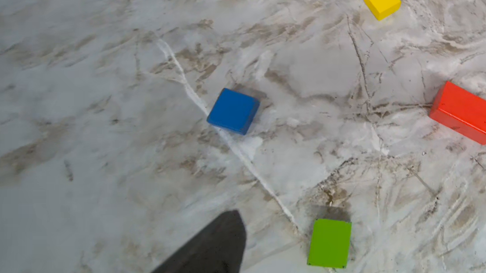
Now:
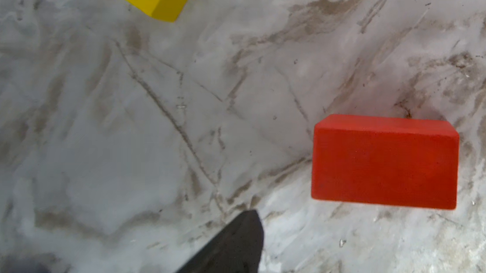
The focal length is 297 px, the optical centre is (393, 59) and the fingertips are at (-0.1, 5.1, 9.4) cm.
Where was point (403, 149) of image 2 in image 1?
[481, 105]
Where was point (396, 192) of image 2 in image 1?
[473, 121]
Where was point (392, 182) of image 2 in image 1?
[473, 116]
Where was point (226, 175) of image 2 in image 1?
[377, 95]
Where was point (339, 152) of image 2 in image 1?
[453, 95]
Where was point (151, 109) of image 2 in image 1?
[351, 50]
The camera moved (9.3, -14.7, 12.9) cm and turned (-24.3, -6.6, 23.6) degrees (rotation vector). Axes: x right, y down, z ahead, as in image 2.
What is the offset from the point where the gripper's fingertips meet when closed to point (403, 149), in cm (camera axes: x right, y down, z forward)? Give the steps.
Match in image 1: (481, 105)
Lens distortion: small
Corrected for the turn = (481, 105) rotated by (24.3, 6.6, -23.6) degrees = (510, -72)
Shift in y = -72 - 149 = -221 px
Pixels from centre = -72 - 59 = -131 px
Depth = (focal length × move down - pixels from centre × move ahead) / shift = (297 × (-14.7) - (-131) × 12.9) / (-221) = (-4365.9 - (-1689.9)) / (-221) = -2676 / (-221) = 12.1 cm
Right of the camera ≈ 0.4 cm
Down from the camera ≈ 3.4 cm
Offset = (right, down, depth) - fingertips = (0.4, 3.4, 12.1) - (-0.1, 5.1, 9.4) = (0.5, -1.7, 2.7) cm
Between the fingers? no
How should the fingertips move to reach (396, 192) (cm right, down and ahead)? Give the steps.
Match in image 1: (473, 121)
Lens distortion: small
Corrected for the turn = (473, 121) rotated by (24.3, 6.6, -23.6) degrees = (506, -51)
Shift in y = -51 - 192 = -243 px
Pixels from centre = -51 - 59 = -110 px
Depth = (focal length × move down - pixels from centre × move ahead) / shift = (297 × (-14.7) - (-110) × 12.9) / (-243) = (-4365.9 - (-1419)) / (-243) = -2946.9 / (-243) = 12.1 cm
Right of the camera ≈ 0.1 cm
Down from the camera ≈ 5.1 cm
Offset = (right, down, depth) - fingertips = (0.1, 5.1, 12.1) - (-0.1, 5.1, 9.4) = (0.2, 0.0, 2.7) cm
Between the fingers? no
